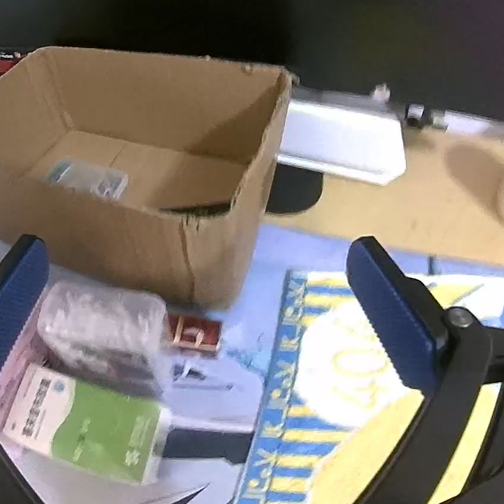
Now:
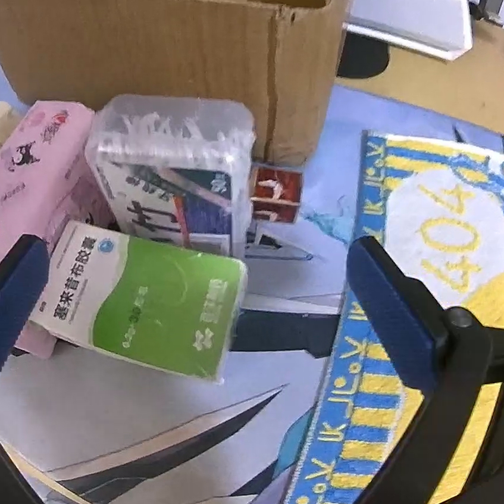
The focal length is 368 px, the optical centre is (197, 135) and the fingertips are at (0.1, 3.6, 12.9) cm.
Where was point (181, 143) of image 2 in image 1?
[109, 325]
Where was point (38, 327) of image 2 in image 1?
[10, 439]
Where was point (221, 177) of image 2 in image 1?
[137, 355]
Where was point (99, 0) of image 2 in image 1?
[50, 190]
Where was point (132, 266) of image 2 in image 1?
[78, 404]
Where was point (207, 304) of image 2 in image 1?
[134, 434]
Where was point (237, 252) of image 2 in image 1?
[162, 390]
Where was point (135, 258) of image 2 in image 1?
[80, 398]
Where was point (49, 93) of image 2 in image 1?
[9, 231]
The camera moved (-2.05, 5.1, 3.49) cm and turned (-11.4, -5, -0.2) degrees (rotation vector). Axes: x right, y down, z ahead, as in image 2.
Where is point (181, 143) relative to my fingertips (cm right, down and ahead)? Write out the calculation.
Same point in image 1: (109, 325)
Lens distortion: too large to triangulate
Depth by eye ≈ 11.6 cm
Right of the camera = (x - centre x) · depth / focal length = (181 - 197) · 11.6 / 368 = -0.5 cm
Down from the camera = (y - centre y) · depth / focal length = (143 - 135) · 11.6 / 368 = 0.3 cm
From the fingertips = (right, down, depth) - fingertips = (-0.5, 0.3, 11.6) - (0.1, 3.6, 12.9) = (-0.6, -3.3, -1.3) cm
If I closed now, would that point be between the fingertips? no
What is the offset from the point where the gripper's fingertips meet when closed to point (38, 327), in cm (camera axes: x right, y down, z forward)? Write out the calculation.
Same point in image 1: (10, 439)
Lens distortion: too large to triangulate
Depth by eye ≈ 12.8 cm
Right of the camera ≈ -6.6 cm
Down from the camera ≈ 8.0 cm
From the fingertips = (right, down, depth) - fingertips = (-6.6, 8.0, 12.8) - (0.1, 3.6, 12.9) = (-6.7, 4.4, -0.1) cm
If I closed now, would that point be between the fingertips? no
